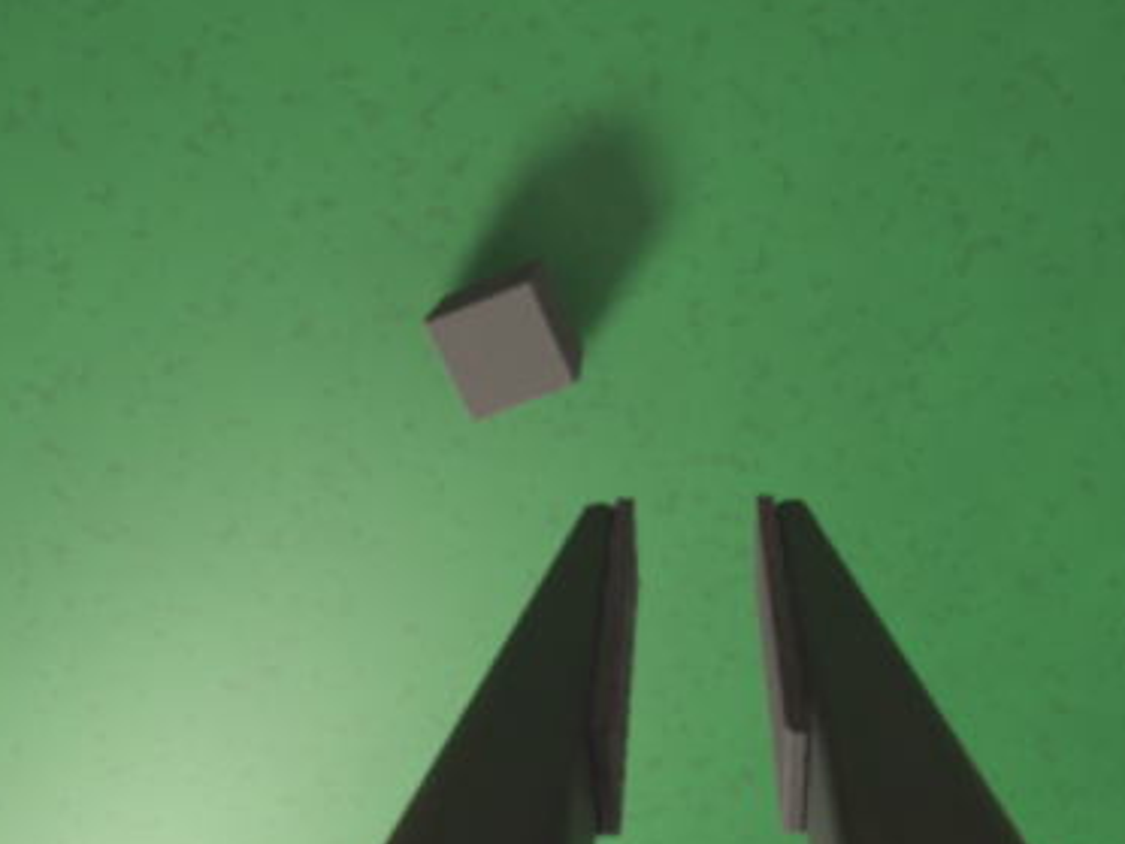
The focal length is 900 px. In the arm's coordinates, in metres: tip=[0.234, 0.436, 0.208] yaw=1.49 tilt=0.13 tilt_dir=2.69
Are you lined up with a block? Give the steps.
Block: pixel (506, 340)
Where the gripper would land: (664, 284)
Offset right in the image ≈ -0.041 m
Offset up in the image ≈ -0.006 m
Image right, in the arm's axes = (cos(yaw), sin(yaw)) = (cos(1.49), sin(1.49)) = (0.081, 0.997)
Image up, in the arm's axes = (-sin(yaw), cos(yaw)) = (-0.997, 0.081)
Move = offset right · image right + offset up · image up = -0.041 · (0.081, 0.997) + (-0.006) · (-0.997, 0.081) = (0.003, -0.041) m
New position = tip + move = (0.234, 0.436) + (0.003, -0.041) = (0.237, 0.395) m
Distance to move = √(0.003² + (-0.041)²) = 0.041 m
Lined up (within 0.02 m)? 0.041 ≥ 0.02, so no
